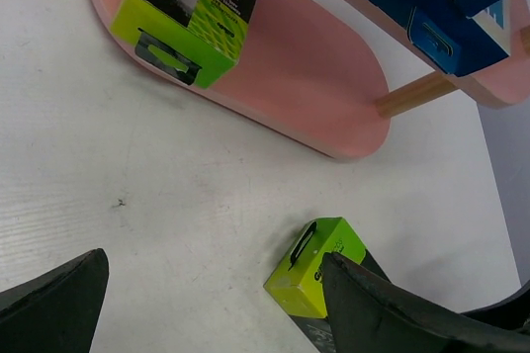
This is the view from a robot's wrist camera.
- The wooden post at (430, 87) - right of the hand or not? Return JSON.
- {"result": true}
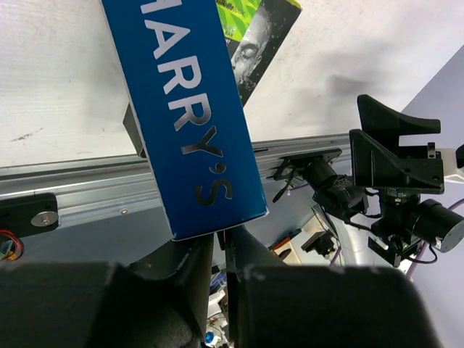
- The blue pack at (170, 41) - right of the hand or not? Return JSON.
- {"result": false}
